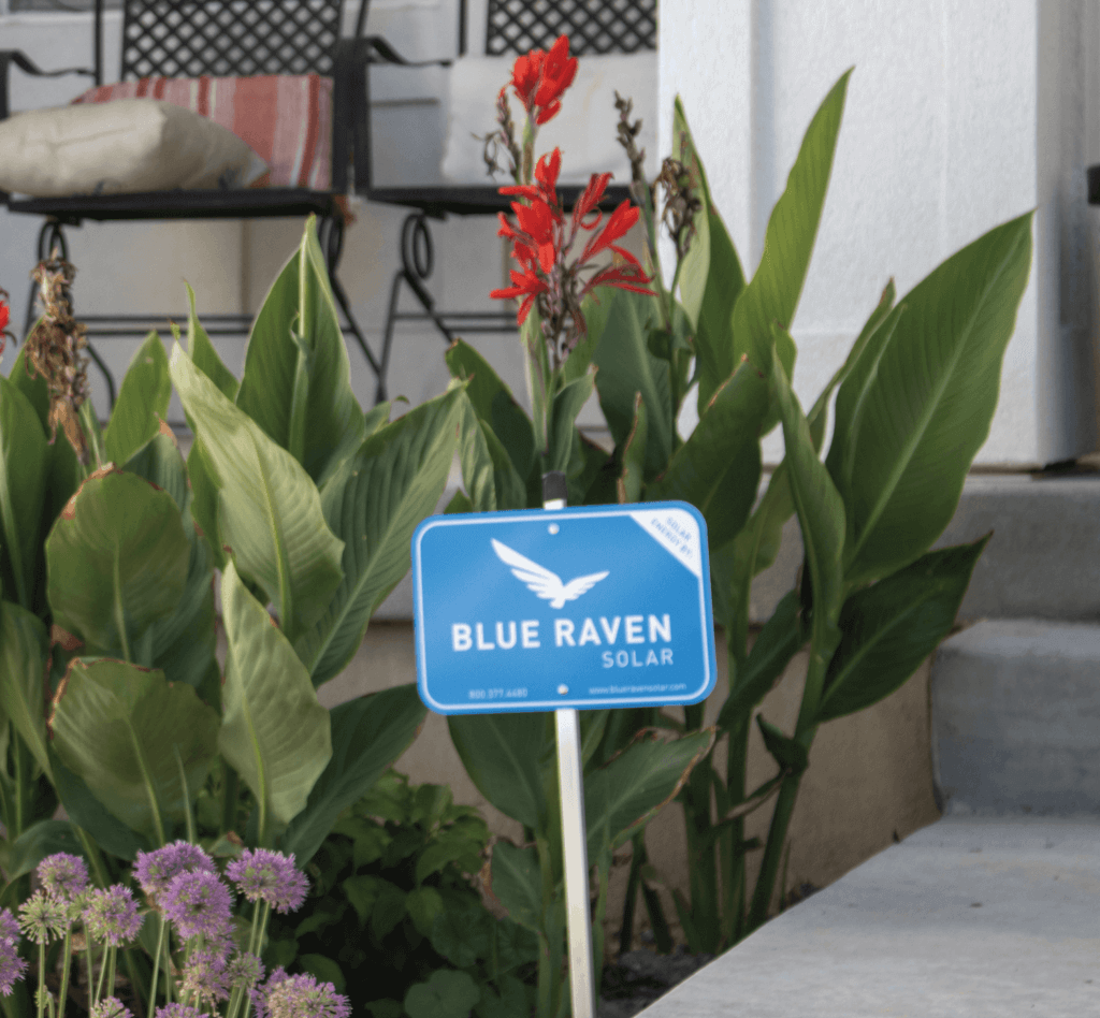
How far away from the viewer does the broad green leaf at [814, 528] sit? Give it in m. Number only. -> 1.84
Range to the canna leaf at [269, 709]? Give it in m. Number only. -> 1.68
Is the gap between the camera and the blue yard sign at [562, 609] smaller than 3 metres? -> yes
Kindly provide the distance between the blue yard sign at [562, 609] and the green leaf at [927, 402]. Give it in m. Number only. -> 0.49
